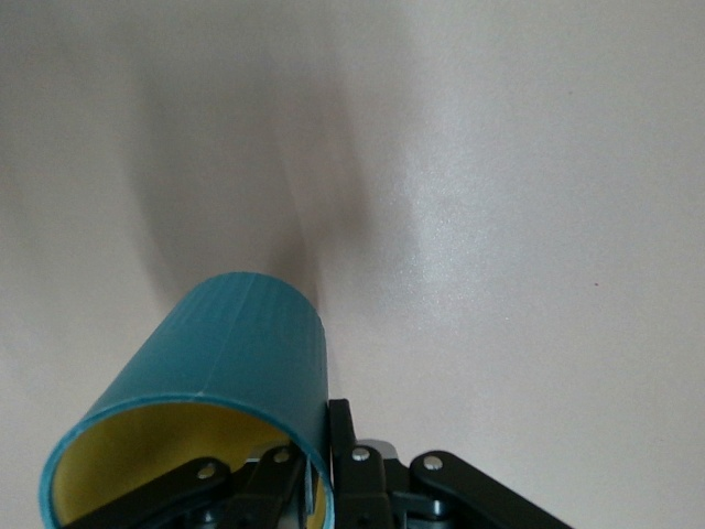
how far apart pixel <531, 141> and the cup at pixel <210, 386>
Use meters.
Approx. 0.176 m
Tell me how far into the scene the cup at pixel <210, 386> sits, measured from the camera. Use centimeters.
Approx. 10.9 cm
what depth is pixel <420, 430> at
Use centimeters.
Approx. 25.1 cm
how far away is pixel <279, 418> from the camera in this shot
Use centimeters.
Approx. 11.0 cm
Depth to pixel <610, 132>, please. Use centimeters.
Approx. 19.8 cm
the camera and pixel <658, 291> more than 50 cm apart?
No
